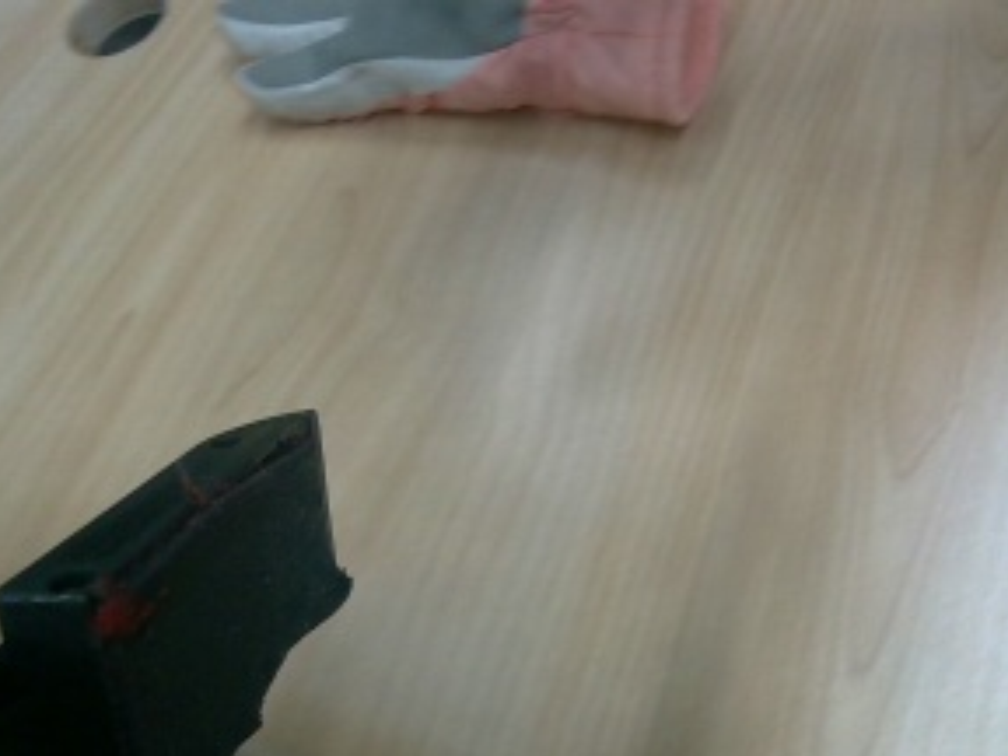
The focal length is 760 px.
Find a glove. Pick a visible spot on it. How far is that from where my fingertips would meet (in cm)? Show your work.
Where the fingertips would meet: pixel (684, 471), depth ≈ 11.4 cm
Glove: pixel (358, 57), depth ≈ 28.7 cm
Forward = object depth - fingertip depth = 28.7 - 11.4 = 17.3 cm
Right of the fingertips ≈ -10.9 cm
Down from the fingertips ≈ -14.5 cm
Straight-line distance = √(forward² + right² + down²) = √(17.3² + (-10.9)² + (-14.5)²) = 25.1 cm
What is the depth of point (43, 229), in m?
0.312
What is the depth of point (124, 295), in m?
0.293
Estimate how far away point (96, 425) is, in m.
0.270
